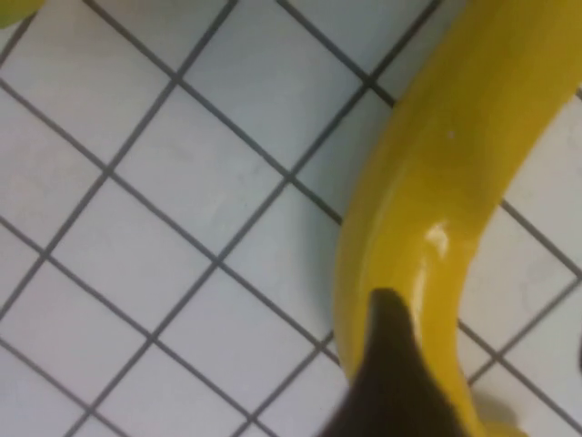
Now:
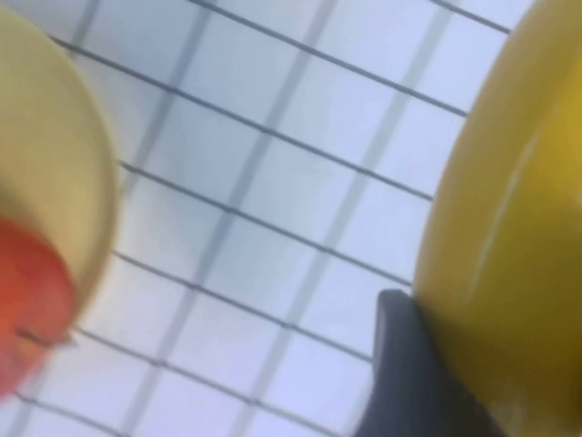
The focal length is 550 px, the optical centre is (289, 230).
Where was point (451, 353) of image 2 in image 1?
on the gripper
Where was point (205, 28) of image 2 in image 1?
out of view
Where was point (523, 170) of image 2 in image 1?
moved
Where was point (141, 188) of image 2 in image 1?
out of view
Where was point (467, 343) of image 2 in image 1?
moved
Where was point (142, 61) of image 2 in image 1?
out of view
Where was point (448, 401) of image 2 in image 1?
on the gripper
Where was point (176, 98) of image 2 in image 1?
out of view
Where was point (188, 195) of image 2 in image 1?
out of view
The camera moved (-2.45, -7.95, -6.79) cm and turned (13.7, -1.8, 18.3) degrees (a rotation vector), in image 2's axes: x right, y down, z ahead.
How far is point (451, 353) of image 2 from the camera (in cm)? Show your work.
Match in image 1: it moves with the camera, so can't triangulate
Estimated depth ~ 8.8 cm
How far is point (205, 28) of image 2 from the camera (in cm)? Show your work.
Match in image 1: out of view, so can't triangulate
Estimated depth ~ 25.0 cm
